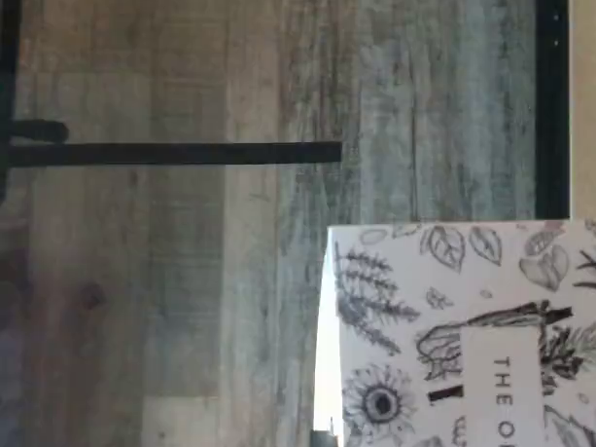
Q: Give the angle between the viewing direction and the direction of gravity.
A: 5 deg
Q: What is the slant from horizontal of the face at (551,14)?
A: 88 deg
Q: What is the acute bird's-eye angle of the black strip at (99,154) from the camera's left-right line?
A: 1 deg
